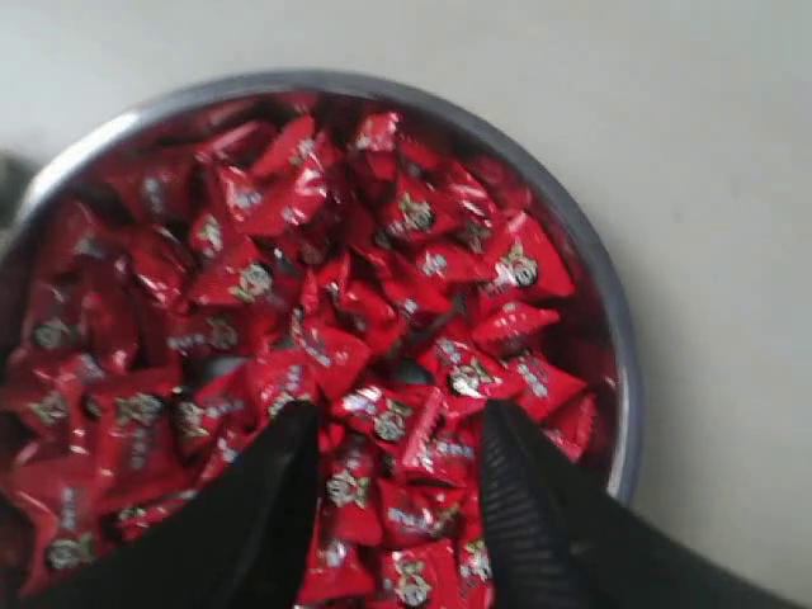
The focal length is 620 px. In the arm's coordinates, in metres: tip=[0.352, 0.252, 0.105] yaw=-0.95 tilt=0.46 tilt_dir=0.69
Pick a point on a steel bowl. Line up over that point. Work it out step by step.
Steel bowl: pixel (598, 272)
Where the gripper would land: (405, 397)
Gap right in the picture ≈ 0.065 m
Gap up in the picture ≈ 0.044 m
Picture right, in the arm's axes = (cos(yaw), sin(yaw)) = (cos(-0.95), sin(-0.95)) = (0.582, -0.813)
Picture up, in the arm's axes = (-sin(yaw), cos(yaw)) = (0.813, 0.582)
Move = gap right · picture right + gap up · picture up = 0.065 · (0.582, -0.813) + 0.044 · (0.813, 0.582) = (0.074, -0.027) m
New position = tip + move = (0.352, 0.252) + (0.074, -0.027) = (0.426, 0.225) m
Distance to move = √(0.074² + (-0.027)²) = 0.079 m
Lined up to begin with (within 0.02 m)? 0.079 ≥ 0.02, so no
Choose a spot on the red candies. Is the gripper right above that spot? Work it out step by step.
Red candies: pixel (254, 281)
Where the gripper would land: (405, 397)
Gap right in the picture ≈ -0.056 m
Gap up in the picture ≈ 0.040 m
Picture right, in the arm's axes = (cos(yaw), sin(yaw)) = (cos(-0.95), sin(-0.95)) = (0.582, -0.813)
Picture up, in the arm's axes = (-sin(yaw), cos(yaw)) = (0.813, 0.582)
Move = gap right · picture right + gap up · picture up = -0.056 · (0.582, -0.813) + 0.040 · (0.813, 0.582) = (0.000, 0.069) m
New position = tip + move = (0.352, 0.252) + (0.000, 0.069) = (0.352, 0.321) m
Distance to move = √(0.000² + 0.069²) = 0.069 m
Lined up (within 0.02 m)? 0.069 ≥ 0.02, so no
